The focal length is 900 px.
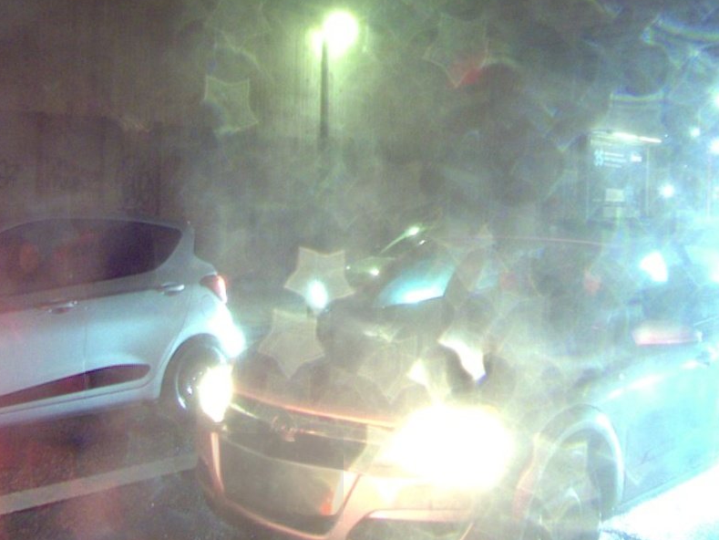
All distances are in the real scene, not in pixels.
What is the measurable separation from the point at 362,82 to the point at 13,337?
42.6ft

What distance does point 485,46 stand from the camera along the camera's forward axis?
2191 centimetres

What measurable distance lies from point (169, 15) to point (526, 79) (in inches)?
430

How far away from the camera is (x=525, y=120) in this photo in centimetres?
2228

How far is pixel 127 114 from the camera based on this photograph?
13.1m

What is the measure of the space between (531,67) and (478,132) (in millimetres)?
2692

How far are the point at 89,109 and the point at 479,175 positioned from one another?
10521 mm

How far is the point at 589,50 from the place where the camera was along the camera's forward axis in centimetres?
2338

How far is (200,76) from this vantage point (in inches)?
559

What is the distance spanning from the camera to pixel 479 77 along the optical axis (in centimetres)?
2073

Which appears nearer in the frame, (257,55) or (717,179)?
(257,55)

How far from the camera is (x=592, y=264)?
16.1 ft

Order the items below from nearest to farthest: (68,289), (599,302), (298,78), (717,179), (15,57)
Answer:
(599,302) → (68,289) → (15,57) → (298,78) → (717,179)

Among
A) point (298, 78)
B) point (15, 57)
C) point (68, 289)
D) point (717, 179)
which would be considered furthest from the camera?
point (717, 179)

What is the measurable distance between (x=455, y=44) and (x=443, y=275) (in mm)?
17975

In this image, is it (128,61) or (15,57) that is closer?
(15,57)

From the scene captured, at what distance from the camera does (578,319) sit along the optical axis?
445 centimetres

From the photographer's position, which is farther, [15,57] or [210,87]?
[210,87]

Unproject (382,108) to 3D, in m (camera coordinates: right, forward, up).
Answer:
(0.41, 17.97, 3.06)

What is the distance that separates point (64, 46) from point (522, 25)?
11262mm

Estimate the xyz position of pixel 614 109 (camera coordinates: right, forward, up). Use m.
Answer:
(6.85, 25.91, 4.27)

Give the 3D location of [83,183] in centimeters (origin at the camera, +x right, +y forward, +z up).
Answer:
(-401, 1271, 119)

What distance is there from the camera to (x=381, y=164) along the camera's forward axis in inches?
711
